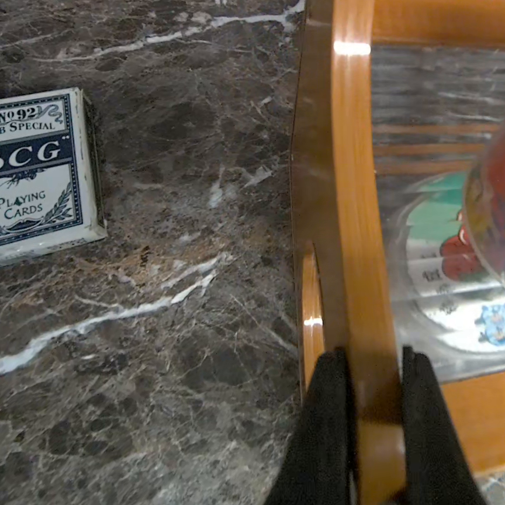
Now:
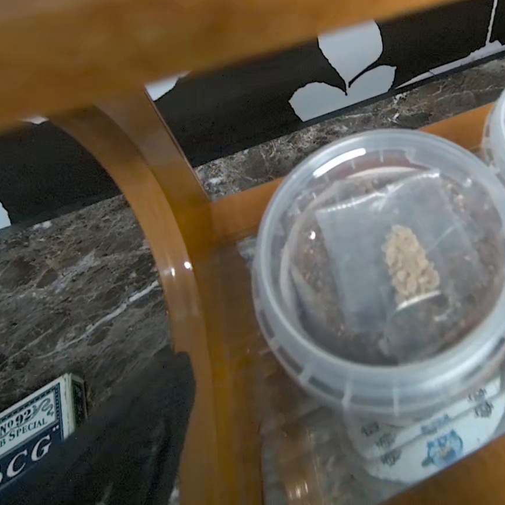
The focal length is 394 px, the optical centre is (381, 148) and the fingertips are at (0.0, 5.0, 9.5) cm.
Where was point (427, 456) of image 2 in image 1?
[480, 319]
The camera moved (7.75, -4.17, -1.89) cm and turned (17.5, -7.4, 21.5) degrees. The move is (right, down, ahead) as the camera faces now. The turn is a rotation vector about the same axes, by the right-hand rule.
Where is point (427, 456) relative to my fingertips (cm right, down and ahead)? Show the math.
In image 1: (480, 319)
Lens distortion: small
Corrected for the turn = (480, 319) rotated by (-17.5, 7.4, -21.5) degrees = (659, 426)
Disparity in x = 659 - 427 = 232 px
Pixels from centre = 659 - 381 = 278 px
Depth = (focal length × move right - pixels from centre × move ahead) / disparity = (394 × 7.75 - 278 × (-1.89)) / 232 = (3053.5 - (-525.42)) / 232 = 3578.92 / 232 = 15.4 cm
Right of the camera ≈ 1.8 cm
Down from the camera ≈ 11.3 cm
From the fingertips = (right, down, depth) - fingertips = (1.8, 11.3, 15.4) - (0.0, 5.0, 9.5) = (1.8, 6.3, 5.9) cm
Between the fingers? no
